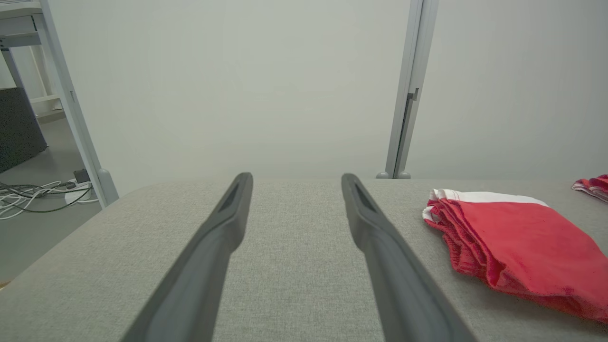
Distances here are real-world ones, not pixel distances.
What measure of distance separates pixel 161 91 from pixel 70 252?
532 millimetres

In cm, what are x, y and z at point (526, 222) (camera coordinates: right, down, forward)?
(24.6, 6.6, 24.9)

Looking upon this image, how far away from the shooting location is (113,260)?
0.902 ft

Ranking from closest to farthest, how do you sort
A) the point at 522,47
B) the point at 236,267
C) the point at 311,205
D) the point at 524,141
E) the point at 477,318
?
1. the point at 477,318
2. the point at 236,267
3. the point at 311,205
4. the point at 522,47
5. the point at 524,141

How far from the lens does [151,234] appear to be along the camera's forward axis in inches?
12.46

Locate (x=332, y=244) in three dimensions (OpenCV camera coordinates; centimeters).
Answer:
(3.6, 10.0, 28.5)

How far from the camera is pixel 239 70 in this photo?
0.655 meters

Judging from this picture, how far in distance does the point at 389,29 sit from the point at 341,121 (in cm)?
26.6

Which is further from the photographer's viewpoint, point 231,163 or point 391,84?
point 231,163

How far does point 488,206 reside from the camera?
27.5cm

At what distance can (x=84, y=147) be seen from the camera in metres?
0.803

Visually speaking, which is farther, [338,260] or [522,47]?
[522,47]

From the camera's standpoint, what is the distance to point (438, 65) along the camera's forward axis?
2.050 feet

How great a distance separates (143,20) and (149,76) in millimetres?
146

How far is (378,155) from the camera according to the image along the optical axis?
739mm

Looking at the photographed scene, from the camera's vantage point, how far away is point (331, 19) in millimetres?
589

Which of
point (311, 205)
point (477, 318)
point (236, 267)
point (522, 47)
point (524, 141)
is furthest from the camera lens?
point (524, 141)

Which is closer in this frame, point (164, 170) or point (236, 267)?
point (236, 267)

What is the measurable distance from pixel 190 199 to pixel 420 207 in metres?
0.376

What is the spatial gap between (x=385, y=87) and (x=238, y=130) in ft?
1.496

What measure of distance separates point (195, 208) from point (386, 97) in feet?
1.858

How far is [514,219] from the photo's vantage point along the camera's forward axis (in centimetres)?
25.4

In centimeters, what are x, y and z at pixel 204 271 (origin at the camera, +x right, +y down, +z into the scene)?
(-2.6, 2.9, 6.2)
